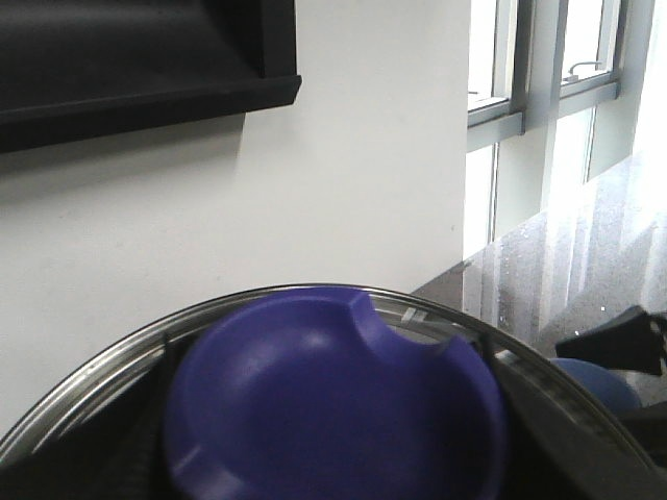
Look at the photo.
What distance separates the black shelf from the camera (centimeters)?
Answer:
Looks like 30.1 cm.
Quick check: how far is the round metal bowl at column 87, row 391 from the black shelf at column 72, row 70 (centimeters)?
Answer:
Estimated: 22.9 cm.
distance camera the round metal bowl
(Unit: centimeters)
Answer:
Roughly 13.8 cm.
